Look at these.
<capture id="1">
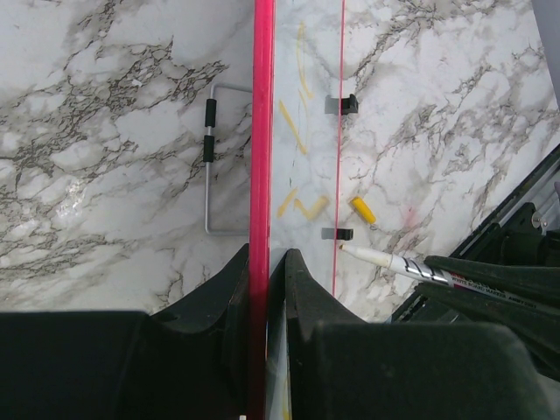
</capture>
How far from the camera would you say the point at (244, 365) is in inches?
4.0 in

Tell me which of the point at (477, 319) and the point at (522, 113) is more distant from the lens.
the point at (522, 113)

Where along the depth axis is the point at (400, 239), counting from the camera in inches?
18.6 in

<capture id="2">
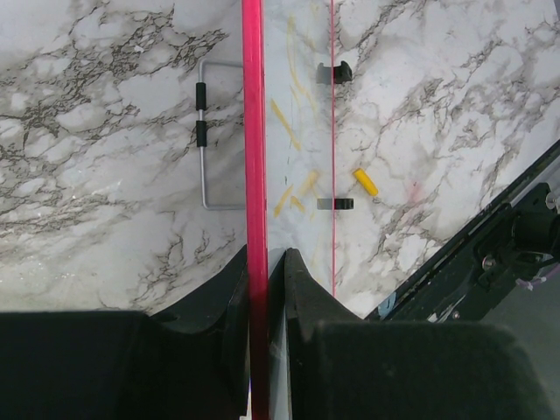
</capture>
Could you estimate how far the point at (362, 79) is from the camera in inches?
16.8 in

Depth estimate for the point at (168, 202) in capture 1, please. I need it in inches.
13.0 in

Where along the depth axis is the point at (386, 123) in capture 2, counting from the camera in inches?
17.5 in

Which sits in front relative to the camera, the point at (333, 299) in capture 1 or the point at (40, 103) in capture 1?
the point at (333, 299) in capture 1

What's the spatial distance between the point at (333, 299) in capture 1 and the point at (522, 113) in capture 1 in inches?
26.0 in

